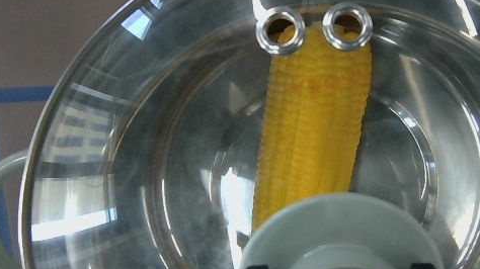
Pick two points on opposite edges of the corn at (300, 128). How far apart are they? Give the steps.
Real span ≈ 4.9 cm
Opposite edges: (262, 123), (360, 137)
Apparent span = √((360 - 262)² + (137 - 123)²) = 99 px
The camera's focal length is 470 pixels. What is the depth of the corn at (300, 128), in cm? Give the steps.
Depth = focal length × real span / apparent span = 470 × 4.9 / 99 = 23.3 cm
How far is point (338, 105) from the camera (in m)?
0.219
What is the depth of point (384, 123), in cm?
28.3
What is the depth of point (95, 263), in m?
0.204
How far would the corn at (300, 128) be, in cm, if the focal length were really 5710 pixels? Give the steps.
Depth = focal length × real span / apparent span = 5710 × 4.9 / 99 = 282.6 cm
